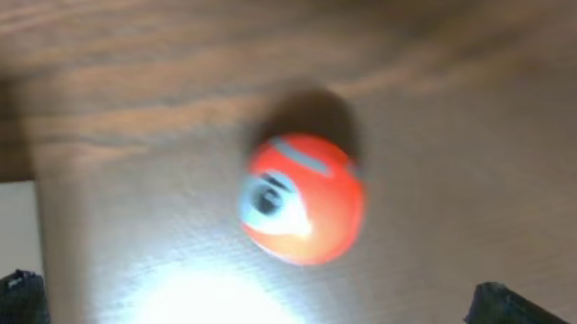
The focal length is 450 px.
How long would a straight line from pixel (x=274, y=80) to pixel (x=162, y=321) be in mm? 147 mm
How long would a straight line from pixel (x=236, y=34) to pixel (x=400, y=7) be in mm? 87 mm
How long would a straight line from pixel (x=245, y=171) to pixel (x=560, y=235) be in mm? 174 mm
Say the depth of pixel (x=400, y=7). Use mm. 240 mm
